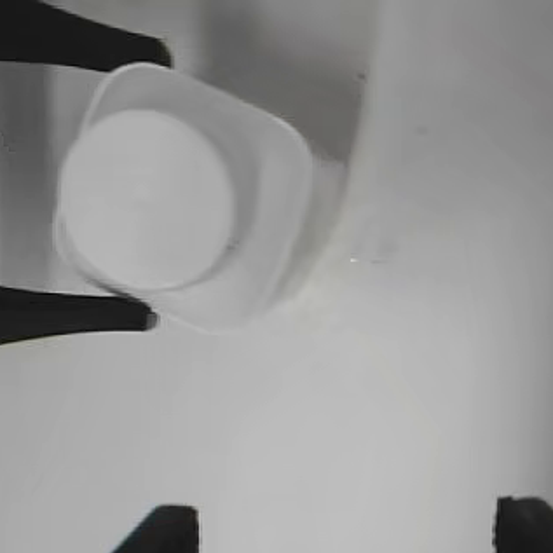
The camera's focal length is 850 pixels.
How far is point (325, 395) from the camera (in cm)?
31.5
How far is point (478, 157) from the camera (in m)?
0.292
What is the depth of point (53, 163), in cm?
30.7
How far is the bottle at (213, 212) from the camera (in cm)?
19.4
